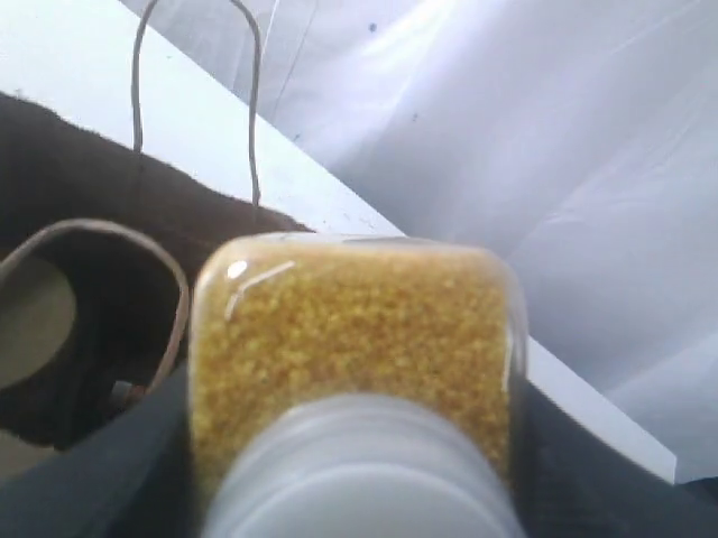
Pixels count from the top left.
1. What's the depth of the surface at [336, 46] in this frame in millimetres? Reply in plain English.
Roughly 731 millimeters.
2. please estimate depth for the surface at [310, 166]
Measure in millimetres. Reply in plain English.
Maybe 729 millimeters.
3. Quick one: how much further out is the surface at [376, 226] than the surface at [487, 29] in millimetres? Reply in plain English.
Approximately 116 millimeters.
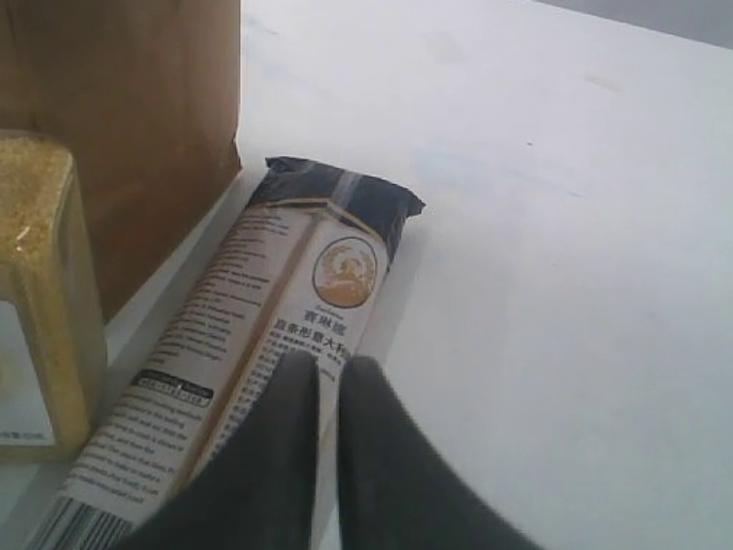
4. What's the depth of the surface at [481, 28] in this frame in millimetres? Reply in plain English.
Roughly 615 millimeters.
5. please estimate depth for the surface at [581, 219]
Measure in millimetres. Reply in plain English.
Maybe 456 millimeters.
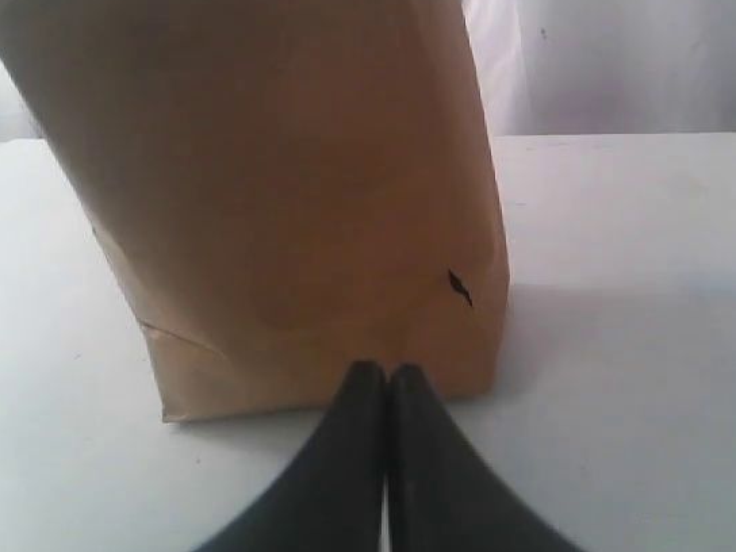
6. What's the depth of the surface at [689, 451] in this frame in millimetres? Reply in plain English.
Roughly 319 millimeters.
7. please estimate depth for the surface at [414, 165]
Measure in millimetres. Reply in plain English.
Maybe 311 millimeters.
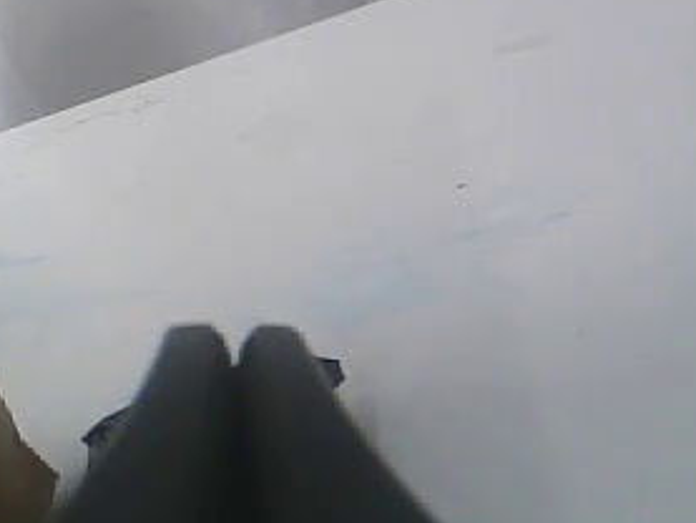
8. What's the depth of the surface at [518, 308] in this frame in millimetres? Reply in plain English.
Roughly 479 millimeters.
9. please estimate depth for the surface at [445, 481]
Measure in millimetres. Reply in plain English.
Maybe 415 millimeters.
